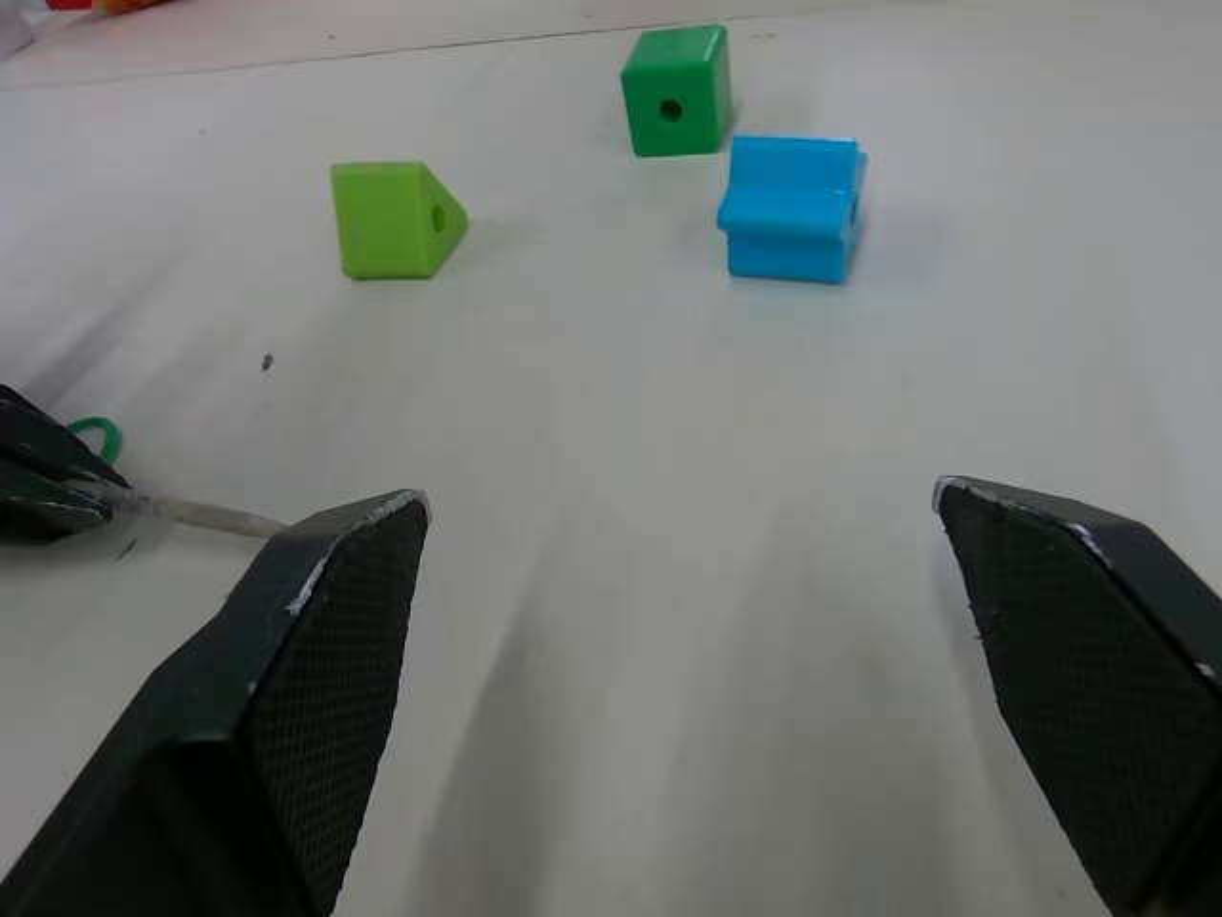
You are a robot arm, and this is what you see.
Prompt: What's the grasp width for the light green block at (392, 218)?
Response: 39 mm

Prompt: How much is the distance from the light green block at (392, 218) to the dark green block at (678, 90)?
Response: 95 mm

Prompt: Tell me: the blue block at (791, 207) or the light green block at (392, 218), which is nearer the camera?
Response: The blue block

